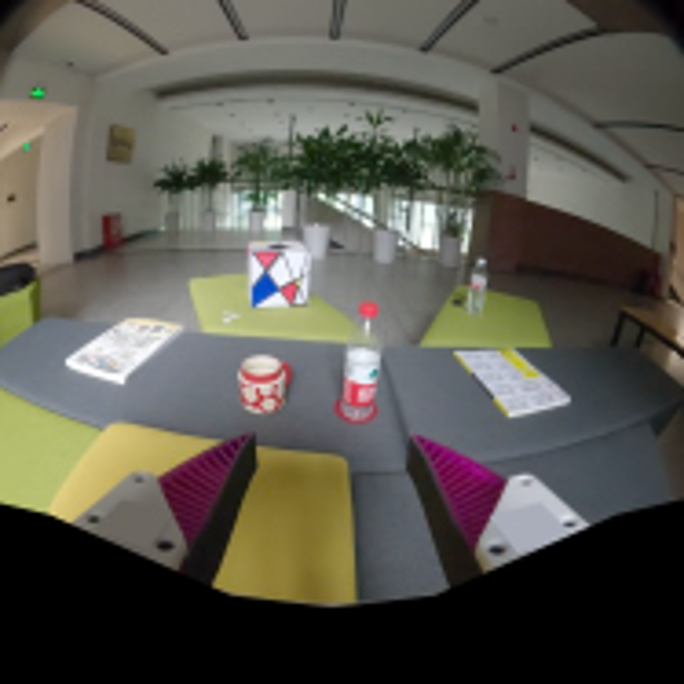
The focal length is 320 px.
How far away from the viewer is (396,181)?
11.704 ft

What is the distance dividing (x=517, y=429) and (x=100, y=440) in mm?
815

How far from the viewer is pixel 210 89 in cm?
410.0

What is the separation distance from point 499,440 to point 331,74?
5.89 metres

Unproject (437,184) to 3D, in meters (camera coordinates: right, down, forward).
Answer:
(1.319, -2.120, 3.859)

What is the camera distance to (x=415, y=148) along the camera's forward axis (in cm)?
337.6

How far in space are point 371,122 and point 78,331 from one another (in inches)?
152.19

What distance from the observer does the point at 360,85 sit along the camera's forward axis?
4.27 metres

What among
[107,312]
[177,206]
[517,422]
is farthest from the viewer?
[177,206]

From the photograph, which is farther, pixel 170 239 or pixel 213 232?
pixel 213 232

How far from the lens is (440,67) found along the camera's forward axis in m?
3.08

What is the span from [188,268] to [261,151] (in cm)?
347.3

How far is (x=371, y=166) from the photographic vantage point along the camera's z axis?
11.353ft

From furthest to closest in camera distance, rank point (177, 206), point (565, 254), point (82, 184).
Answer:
point (177, 206) → point (565, 254) → point (82, 184)

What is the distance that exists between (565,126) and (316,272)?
17.949ft

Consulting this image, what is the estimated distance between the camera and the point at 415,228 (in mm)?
5392

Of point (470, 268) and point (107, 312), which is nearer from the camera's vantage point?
point (107, 312)

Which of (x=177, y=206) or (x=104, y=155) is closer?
(x=104, y=155)

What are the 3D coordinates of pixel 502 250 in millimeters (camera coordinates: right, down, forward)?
(2411, -1316, 4198)

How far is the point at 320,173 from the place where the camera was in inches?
130.68

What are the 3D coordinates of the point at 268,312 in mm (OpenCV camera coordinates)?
(-255, -100, 1097)

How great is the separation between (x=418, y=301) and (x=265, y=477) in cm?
247.9

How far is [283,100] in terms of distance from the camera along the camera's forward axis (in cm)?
512.5
